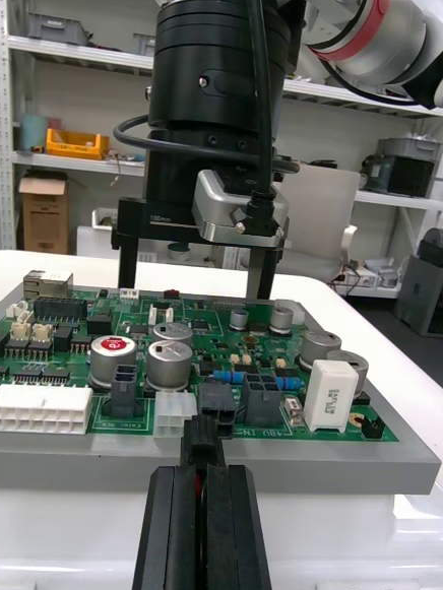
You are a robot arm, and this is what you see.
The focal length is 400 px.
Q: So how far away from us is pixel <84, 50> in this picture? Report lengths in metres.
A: 2.099 metres
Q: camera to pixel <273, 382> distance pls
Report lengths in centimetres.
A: 15.4 centimetres
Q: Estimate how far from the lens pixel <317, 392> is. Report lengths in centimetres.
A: 14.5 centimetres
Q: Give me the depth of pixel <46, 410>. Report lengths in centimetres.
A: 12.7 centimetres
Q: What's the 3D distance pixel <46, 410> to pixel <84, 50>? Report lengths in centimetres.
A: 248.0 centimetres
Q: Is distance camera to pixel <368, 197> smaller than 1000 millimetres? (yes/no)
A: no
